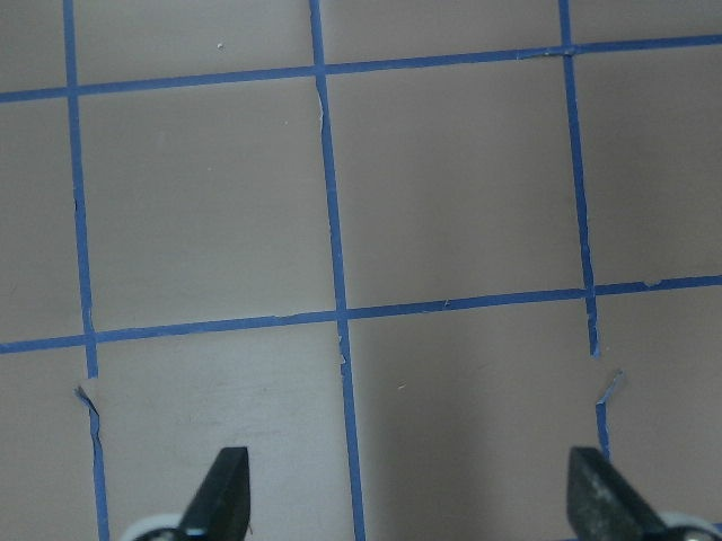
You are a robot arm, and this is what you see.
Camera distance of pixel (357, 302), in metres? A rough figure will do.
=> 0.50 metres
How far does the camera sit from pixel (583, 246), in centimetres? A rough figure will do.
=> 51 centimetres
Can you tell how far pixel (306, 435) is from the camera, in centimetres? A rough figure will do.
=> 50 centimetres
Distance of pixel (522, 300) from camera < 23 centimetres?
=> No
